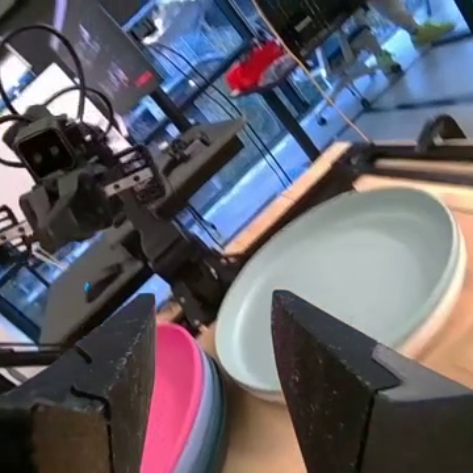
Q: Which way, left or right, should the mint plate @ (350, 284) be dragged across the image to reach the magenta plate @ (179, 371)?
A: left
Q: As seen in this image, should the gripper go down or up to get clear of the magenta plate @ (179, 371)?
A: up
Q: Using the mint plate @ (350, 284) as the origin, is the magenta plate @ (179, 371) up or down along the image's vertical axis?
A: down
